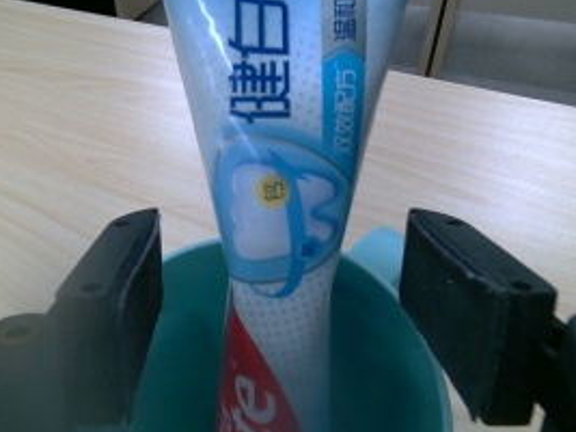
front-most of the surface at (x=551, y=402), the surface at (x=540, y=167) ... The surface at (x=551, y=402)
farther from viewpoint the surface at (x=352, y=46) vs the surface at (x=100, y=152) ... The surface at (x=100, y=152)
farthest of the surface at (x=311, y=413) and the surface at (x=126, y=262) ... The surface at (x=311, y=413)
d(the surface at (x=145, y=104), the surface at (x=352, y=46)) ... 30 centimeters
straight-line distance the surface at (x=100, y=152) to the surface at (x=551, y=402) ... 30 centimeters
